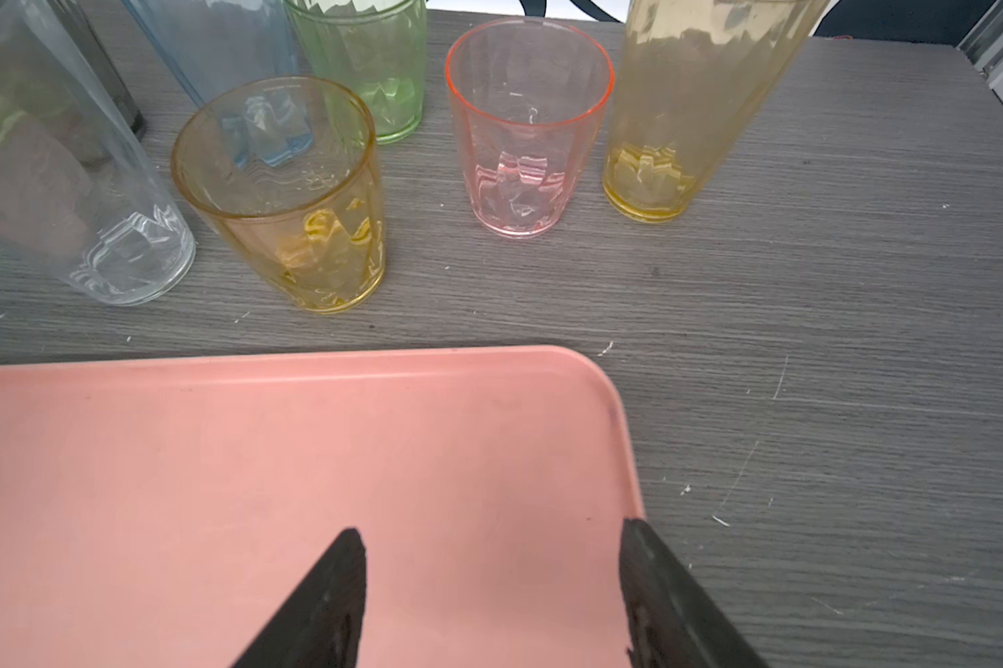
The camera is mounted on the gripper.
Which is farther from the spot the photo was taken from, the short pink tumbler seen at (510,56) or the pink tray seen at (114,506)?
The short pink tumbler.
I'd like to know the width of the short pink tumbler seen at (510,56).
Approx. 2.9 inches.
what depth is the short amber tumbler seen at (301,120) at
Approx. 9.0 inches.
